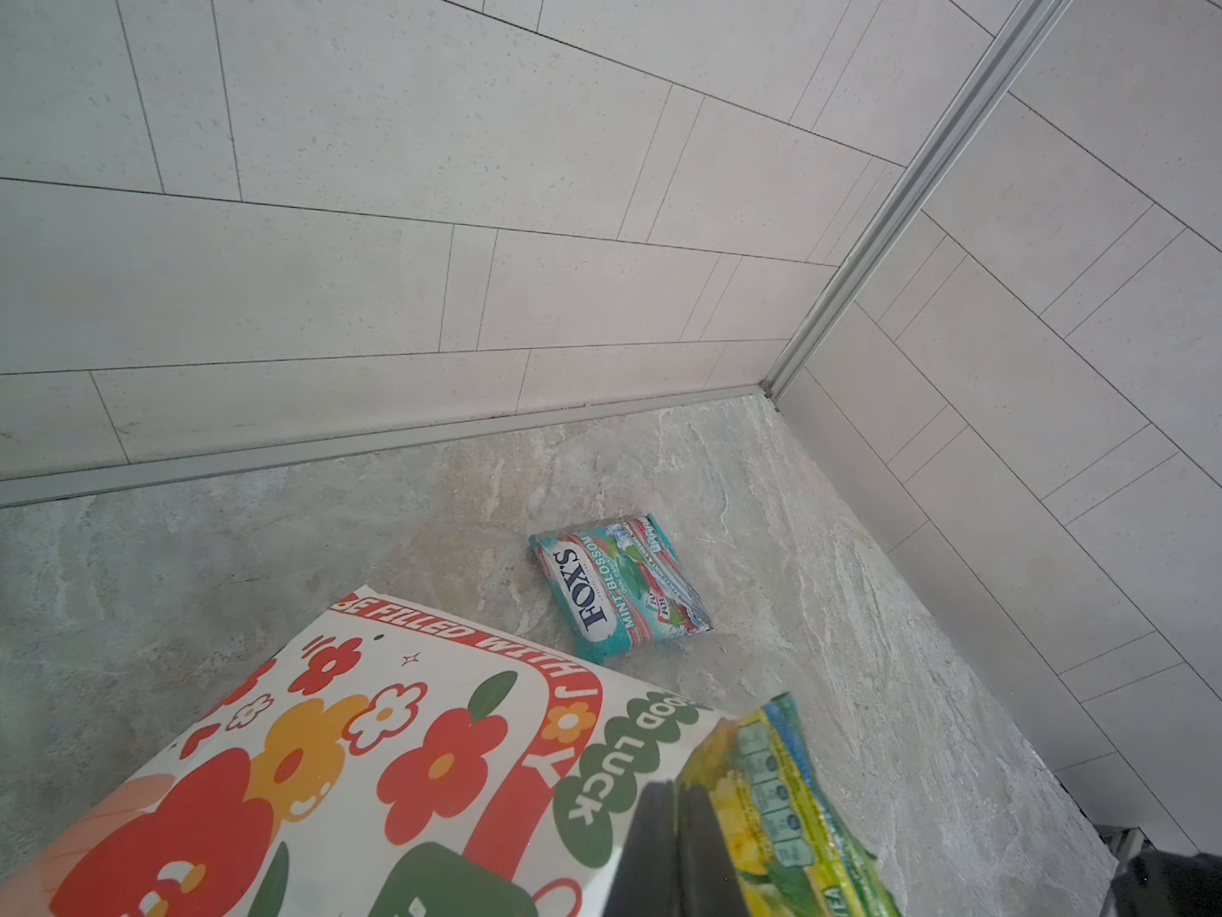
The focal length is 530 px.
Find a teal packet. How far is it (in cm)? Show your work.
Pixel: (624, 594)
Opposite edges: (594, 523), (646, 643)
Apparent size = sqrt((646 - 594)**2 + (643 - 523)**2) = 131 px
Physical size ~ 12.9 cm
Depth = focal length * physical size / apparent size = 530 * 12.9 / 131 = 52.2 cm
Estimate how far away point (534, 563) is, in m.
0.51
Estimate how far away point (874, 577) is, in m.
0.71
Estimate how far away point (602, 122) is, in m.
0.43
